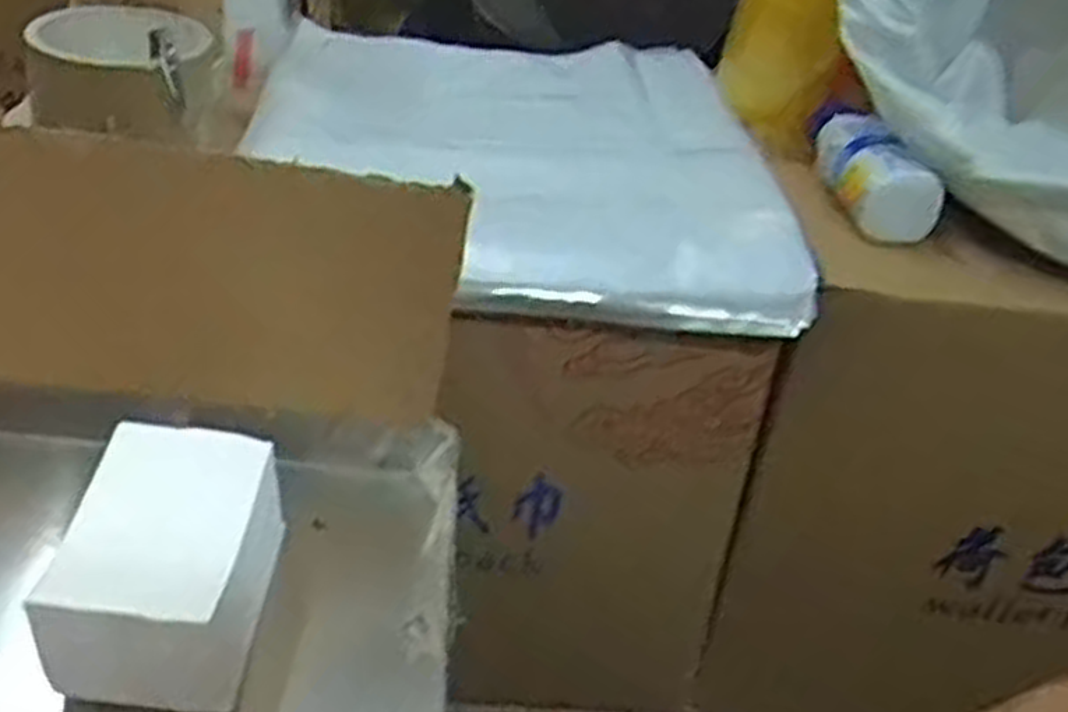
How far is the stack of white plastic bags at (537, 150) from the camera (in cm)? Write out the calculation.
Edges: (237, 149), (792, 208)
True span ≈ 38.3 cm
Apparent span = √((792 - 237)² + (208 - 149)²) = 558 px
Focal length ≈ 1090 px
Distance from the camera = focal length · true span / apparent span = 1090 · 38.3 / 558 = 74.8 cm
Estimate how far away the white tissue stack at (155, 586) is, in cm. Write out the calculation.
Edges: (155, 424), (155, 709)
True span ≈ 11.5 cm
Apparent span = 709 - 424 = 285 px
Distance from the camera = focal length · true span / apparent span = 1090 · 11.5 / 285 = 44.0 cm
